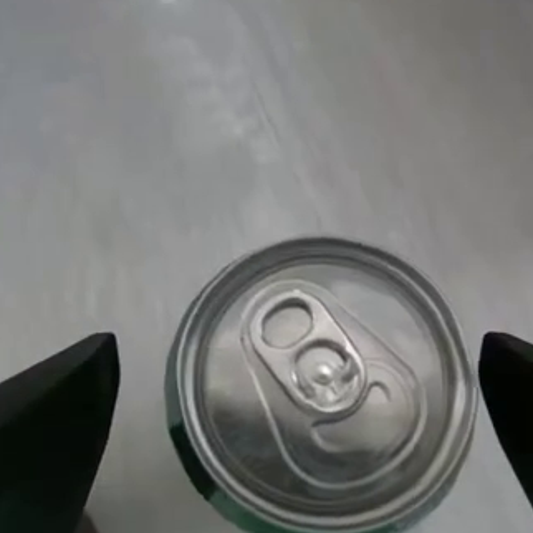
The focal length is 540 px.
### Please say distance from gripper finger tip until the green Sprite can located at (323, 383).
Approx. 11 millimeters.

